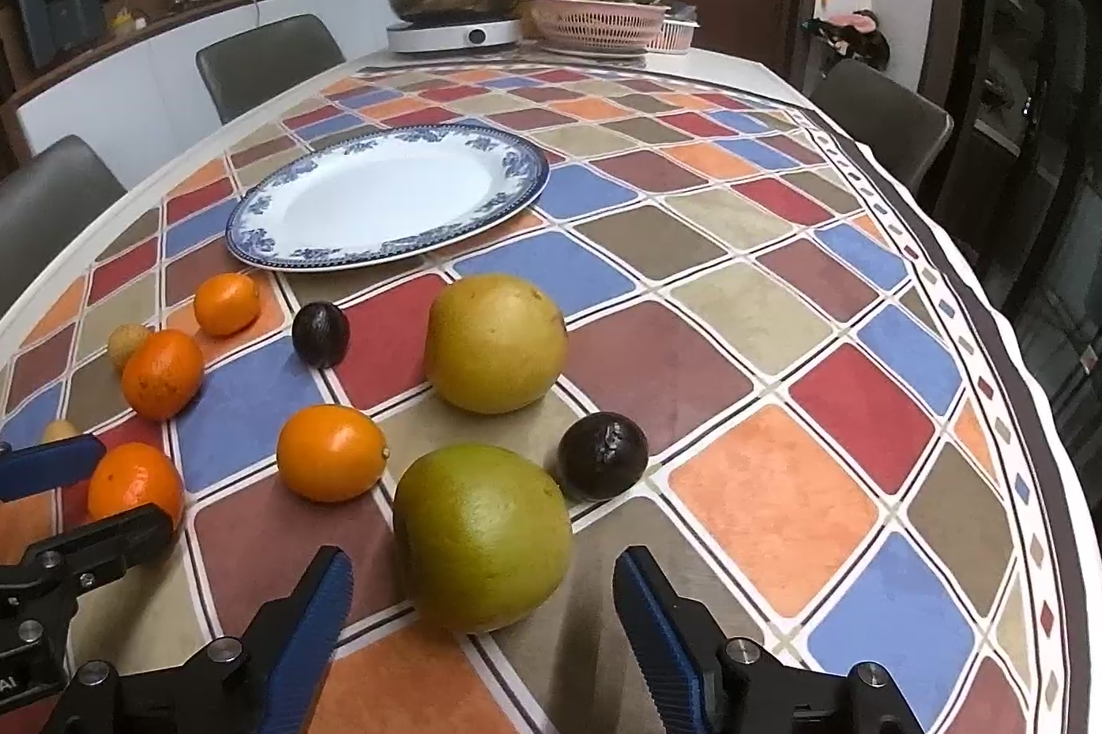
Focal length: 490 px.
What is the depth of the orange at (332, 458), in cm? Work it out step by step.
Physical size ≈ 3.1 cm
Edges: (332, 405), (332, 502)
Apparent size = 502 - 405 = 97 px
Depth = focal length × physical size / apparent size = 490 × 3.1 / 97 = 15.7 cm
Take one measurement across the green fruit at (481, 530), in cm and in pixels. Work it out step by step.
Physical size ≈ 4.5 cm
Edges: (460, 444), (504, 625)
Apparent size = √((504 - 460)² + (625 - 444)²) = 186 px
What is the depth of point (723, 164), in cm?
32.4
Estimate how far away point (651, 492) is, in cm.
15.6
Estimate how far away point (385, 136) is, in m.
0.354
